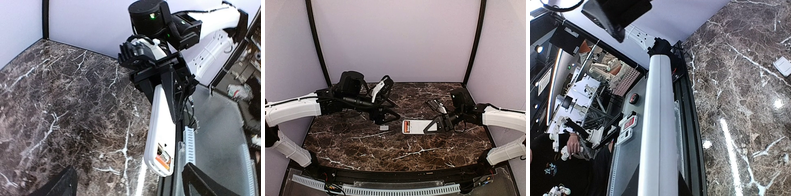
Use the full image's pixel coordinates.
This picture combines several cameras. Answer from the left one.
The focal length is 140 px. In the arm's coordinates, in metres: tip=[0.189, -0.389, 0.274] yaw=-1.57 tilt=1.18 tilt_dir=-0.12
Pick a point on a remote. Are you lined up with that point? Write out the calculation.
Remote: pixel (161, 122)
Where the gripper would land if lowered vertically: (101, 193)
Gap right in the image ≈ 0.045 m
Gap up in the image ≈ 0.065 m
Image right, in the arm's axes = (cos(yaw), sin(yaw)) = (cos(-1.57), sin(-1.57)) = (0.001, -1.000)
Image up, in the arm's axes = (-sin(yaw), cos(yaw)) = (1.000, 0.001)
Move = gap right * image right + gap up * image up = 0.045 * (0.001, -1.000) + 0.065 * (1.000, 0.001) = (0.065, -0.045) m
Goal = tip + move = (0.189, -0.389) + (0.065, -0.045) = (0.254, -0.434) m
Distance to move = sqrt(0.065^2 + (-0.045)^2) = 0.079 m
Lined up (within 0.02 m)? 0.079 >= 0.02, so no
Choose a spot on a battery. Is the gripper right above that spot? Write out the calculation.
Battery: pixel (163, 157)
Where the gripper would land if lowered vertically: (101, 193)
Gap right in the image ≈ 0.048 m
Gap up in the image ≈ 0.026 m
Image right, in the arm's axes = (cos(yaw), sin(yaw)) = (cos(-1.57), sin(-1.57)) = (0.001, -1.000)
Image up, in the arm's axes = (-sin(yaw), cos(yaw)) = (1.000, 0.001)
Move = gap right * image right + gap up * image up = 0.048 * (0.001, -1.000) + 0.026 * (1.000, 0.001) = (0.026, -0.048) m
Goal = tip + move = (0.189, -0.389) + (0.026, -0.048) = (0.215, -0.437) m
Distance to move = sqrt(0.026^2 + (-0.048)^2) = 0.055 m
Lined up (within 0.02 m)? 0.055 >= 0.02, so no
